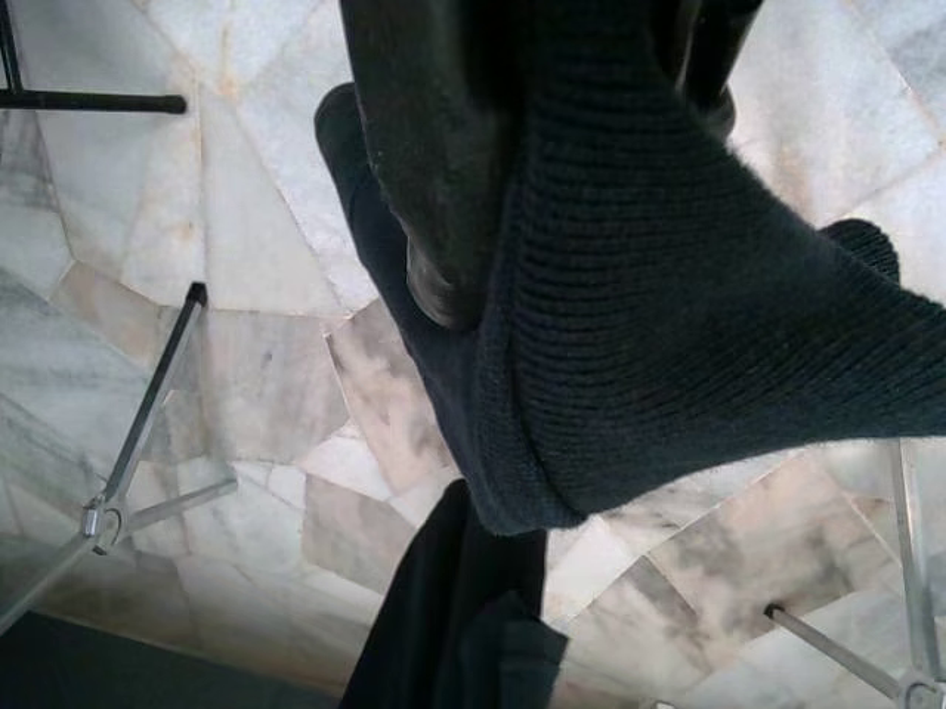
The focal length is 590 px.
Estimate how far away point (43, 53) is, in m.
0.774
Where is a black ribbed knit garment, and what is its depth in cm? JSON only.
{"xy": [674, 328], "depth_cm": 5.9}
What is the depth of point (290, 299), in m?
0.887
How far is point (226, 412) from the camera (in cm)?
101.7
